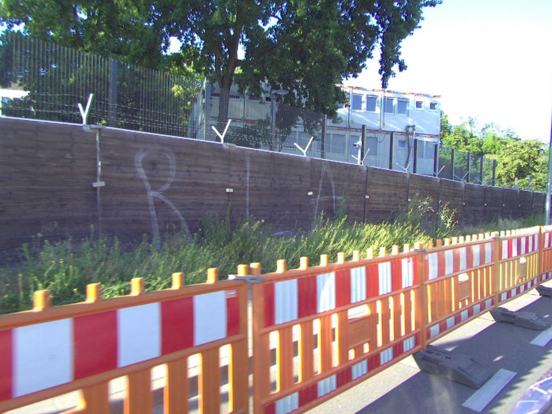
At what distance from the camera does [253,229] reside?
22.6 ft

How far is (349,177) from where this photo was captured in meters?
10.1

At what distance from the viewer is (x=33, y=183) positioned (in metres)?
4.82

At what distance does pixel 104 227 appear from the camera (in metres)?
5.52

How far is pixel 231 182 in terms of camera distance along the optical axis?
725 cm

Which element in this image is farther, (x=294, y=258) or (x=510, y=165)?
(x=510, y=165)

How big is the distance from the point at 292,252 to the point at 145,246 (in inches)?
106

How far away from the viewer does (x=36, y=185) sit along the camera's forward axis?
4.85 meters

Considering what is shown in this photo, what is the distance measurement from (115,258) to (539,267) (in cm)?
693

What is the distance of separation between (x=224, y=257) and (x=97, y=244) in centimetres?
219

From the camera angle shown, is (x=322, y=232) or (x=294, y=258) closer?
(x=294, y=258)

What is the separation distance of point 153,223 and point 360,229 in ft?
15.4

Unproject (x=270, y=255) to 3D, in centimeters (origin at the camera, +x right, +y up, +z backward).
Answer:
(-10, -81, -653)

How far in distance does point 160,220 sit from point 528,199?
22303 millimetres

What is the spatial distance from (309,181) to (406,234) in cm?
307

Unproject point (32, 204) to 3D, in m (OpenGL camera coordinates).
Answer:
(-3.34, 0.04, -4.85)

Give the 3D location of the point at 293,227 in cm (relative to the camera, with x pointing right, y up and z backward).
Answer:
(38, -44, -847)

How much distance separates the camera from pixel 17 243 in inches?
186

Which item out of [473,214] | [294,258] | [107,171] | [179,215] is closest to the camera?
[107,171]

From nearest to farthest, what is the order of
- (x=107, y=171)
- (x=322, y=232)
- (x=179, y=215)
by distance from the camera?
1. (x=107, y=171)
2. (x=179, y=215)
3. (x=322, y=232)

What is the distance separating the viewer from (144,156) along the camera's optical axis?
19.4ft

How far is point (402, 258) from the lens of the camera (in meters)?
8.79

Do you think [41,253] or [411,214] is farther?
[411,214]
